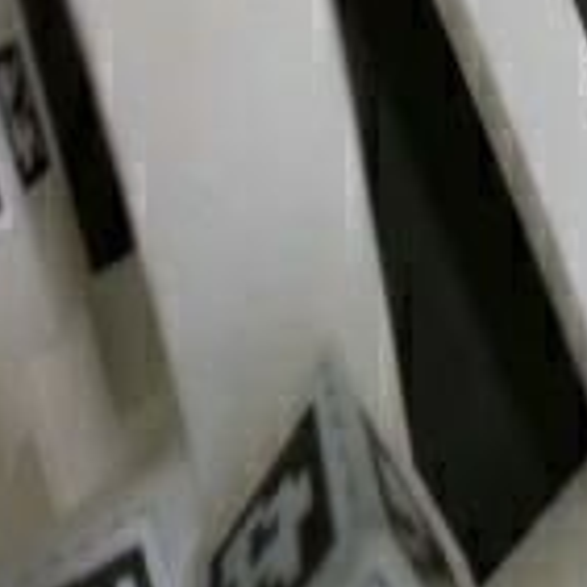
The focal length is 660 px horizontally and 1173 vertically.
So how far is the spot at (x=193, y=339) from the spot at (x=551, y=405) (inches)?
5.8 inches
quick q: the spot at (x=2, y=293) under 20 inches from the cam?
yes
Estimate the distance from the camera to the spot at (x=39, y=68). In inches, please.
7.1 inches
Between the spot at (x=551, y=405) and the spot at (x=60, y=326), which is nearer the lens?
the spot at (x=60, y=326)
Please identify which of the spot at (x=193, y=339) and the spot at (x=480, y=564) is nearest the camera.
the spot at (x=193, y=339)
Distance of the spot at (x=126, y=264) from the lens (inches)?
7.3 inches
